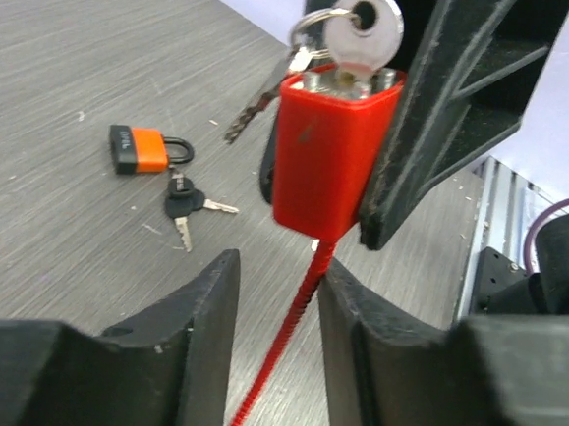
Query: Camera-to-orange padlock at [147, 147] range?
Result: 13.1 inches.
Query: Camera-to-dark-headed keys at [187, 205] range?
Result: 12.9 inches.
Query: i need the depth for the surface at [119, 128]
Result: 13.1 inches.
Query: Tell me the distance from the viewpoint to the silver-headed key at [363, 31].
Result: 2.9 inches.
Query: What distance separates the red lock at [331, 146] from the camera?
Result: 2.8 inches.
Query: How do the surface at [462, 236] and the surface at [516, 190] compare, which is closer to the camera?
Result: The surface at [462, 236].
